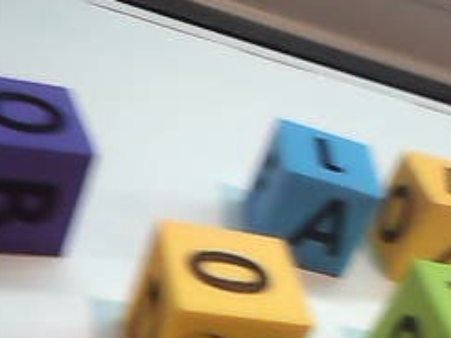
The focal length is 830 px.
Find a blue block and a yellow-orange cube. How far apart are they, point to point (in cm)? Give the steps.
Blue block: pixel (313, 199), depth: about 38.3 cm
Yellow-orange cube: pixel (219, 292), depth: about 28.0 cm
Gap in the image plane: about 5.6 cm
Depth gap = 38.3 - 28.0 = 10.3 cm
Total distance = sqrt(gap in the image plane^2 + depth gap^2) = sqrt(5.6^2 + 10.3^2) = 11.7 cm
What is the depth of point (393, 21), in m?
0.71
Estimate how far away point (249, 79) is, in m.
0.57
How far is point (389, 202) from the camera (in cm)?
44.2
